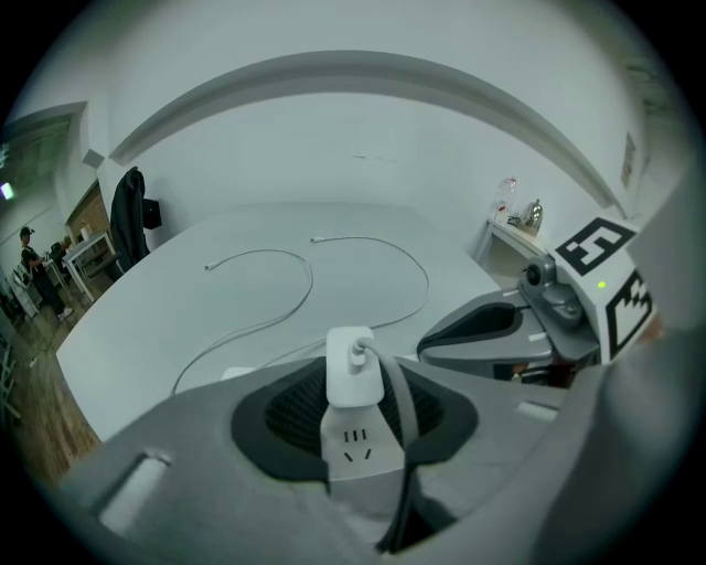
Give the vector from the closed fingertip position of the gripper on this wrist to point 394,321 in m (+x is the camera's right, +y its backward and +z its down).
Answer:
(0.051, -0.116, 0.005)

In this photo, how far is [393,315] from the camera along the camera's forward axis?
238 millimetres

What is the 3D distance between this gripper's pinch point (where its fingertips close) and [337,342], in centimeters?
2.1

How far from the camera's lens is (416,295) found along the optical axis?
0.276m

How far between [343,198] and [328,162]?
0.217 metres

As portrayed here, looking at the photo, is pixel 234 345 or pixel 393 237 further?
pixel 393 237

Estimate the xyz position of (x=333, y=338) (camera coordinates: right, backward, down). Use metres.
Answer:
(-0.013, -0.114, 0.041)

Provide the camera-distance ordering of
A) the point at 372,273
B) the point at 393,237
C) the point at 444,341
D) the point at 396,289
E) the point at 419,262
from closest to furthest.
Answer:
the point at 444,341
the point at 396,289
the point at 372,273
the point at 419,262
the point at 393,237

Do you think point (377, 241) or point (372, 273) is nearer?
point (372, 273)

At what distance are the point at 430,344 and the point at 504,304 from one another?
7.8 cm

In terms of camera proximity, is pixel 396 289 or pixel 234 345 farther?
pixel 396 289

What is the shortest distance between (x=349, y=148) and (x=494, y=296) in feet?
3.172

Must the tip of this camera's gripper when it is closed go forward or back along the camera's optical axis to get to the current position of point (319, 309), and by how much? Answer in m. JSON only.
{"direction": "forward", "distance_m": 0.127}

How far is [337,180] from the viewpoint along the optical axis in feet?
2.806

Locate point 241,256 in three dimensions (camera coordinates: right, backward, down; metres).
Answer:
(-0.260, -0.344, -0.055)

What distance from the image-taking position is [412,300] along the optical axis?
0.264 m

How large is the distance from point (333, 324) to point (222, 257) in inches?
13.01

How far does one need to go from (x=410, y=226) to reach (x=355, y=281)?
40.1cm

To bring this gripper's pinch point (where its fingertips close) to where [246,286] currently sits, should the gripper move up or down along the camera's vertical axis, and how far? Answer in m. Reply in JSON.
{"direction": "up", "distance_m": 0.042}

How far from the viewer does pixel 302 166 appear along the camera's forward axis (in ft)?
2.664

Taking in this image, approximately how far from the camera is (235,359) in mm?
161

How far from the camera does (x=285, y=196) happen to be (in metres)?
0.912

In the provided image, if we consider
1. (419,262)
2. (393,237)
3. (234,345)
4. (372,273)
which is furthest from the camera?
(393,237)

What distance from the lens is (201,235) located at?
0.445 metres

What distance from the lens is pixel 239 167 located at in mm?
801

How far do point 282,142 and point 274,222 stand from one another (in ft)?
1.990

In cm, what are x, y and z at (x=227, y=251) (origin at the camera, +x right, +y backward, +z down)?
(-31.9, -36.4, -7.4)
